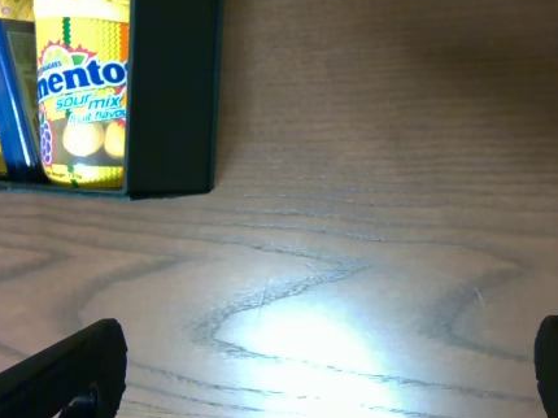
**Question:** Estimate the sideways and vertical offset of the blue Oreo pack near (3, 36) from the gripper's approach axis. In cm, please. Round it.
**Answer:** It's 15 centimetres left and 6 centimetres up.

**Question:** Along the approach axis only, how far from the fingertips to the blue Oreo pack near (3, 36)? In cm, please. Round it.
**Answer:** Around 13 centimetres to go.

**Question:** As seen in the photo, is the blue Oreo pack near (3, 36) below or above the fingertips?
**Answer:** The blue Oreo pack near (3, 36) appears above the fingertips in the photo.

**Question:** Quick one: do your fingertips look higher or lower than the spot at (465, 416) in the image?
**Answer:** In the image, the fingertips appear higher than the spot at (465, 416).

